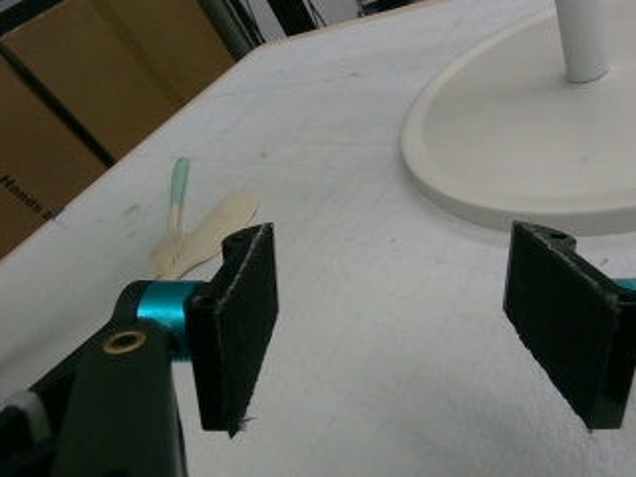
What depth would a depth sensor at the camera report for point [499, 48]? Use cm. Roughly is fine.
Answer: 28 centimetres
What depth would a depth sensor at the camera report for point [619, 82]? Use cm. Roughly is fine.
Answer: 20 centimetres
What depth would a depth sensor at the camera report for point [591, 378]? Use cm. Roughly is fine.
Answer: 7 centimetres
What depth would a depth sensor at the camera report for point [553, 338]? Use cm. Roughly is fine.
Answer: 8 centimetres
What depth would a depth sensor at the camera report for point [438, 30]? Use cm. Roughly is fine.
Answer: 38 centimetres
What depth would a depth sensor at the camera report for point [376, 384]? Use cm. Roughly is fine.
Answer: 16 centimetres
Checking: how far is point [376, 384] from point [553, 338]? Use cm. Roughly is fine.
Answer: 9 centimetres
Estimate the camera's range to point [54, 233]. Use cm. Roughly is fine.
Answer: 51 centimetres
